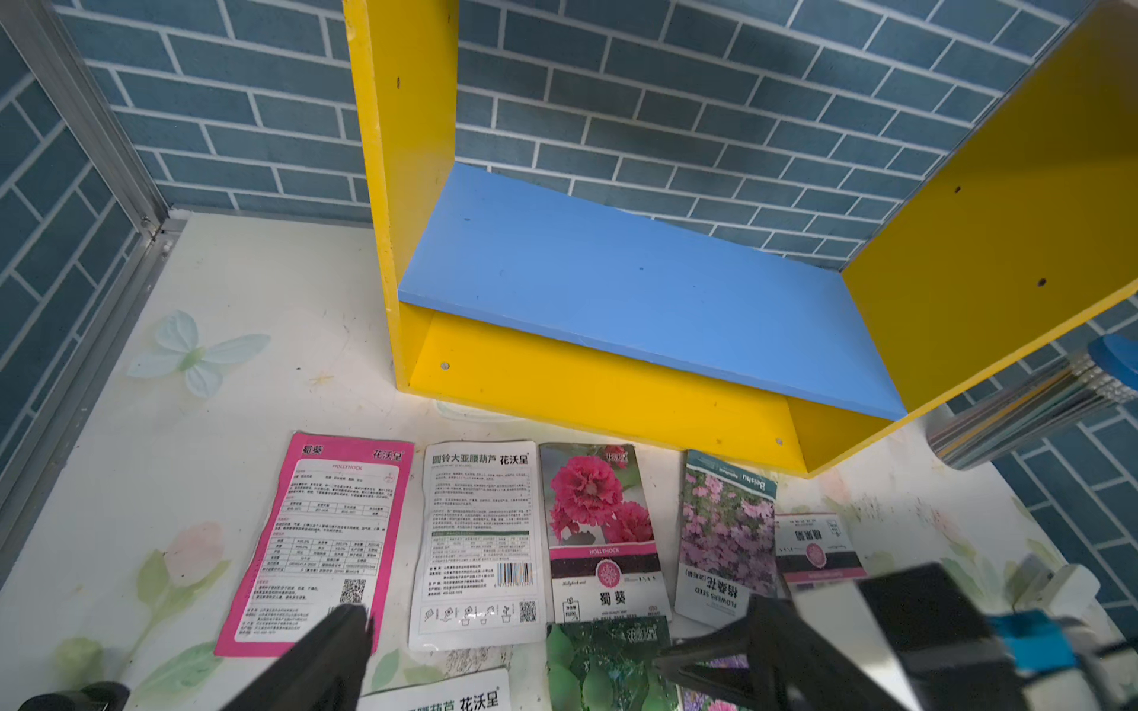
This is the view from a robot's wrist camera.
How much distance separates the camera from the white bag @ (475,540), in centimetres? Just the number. 36.8
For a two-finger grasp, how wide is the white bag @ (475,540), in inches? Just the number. 4.5
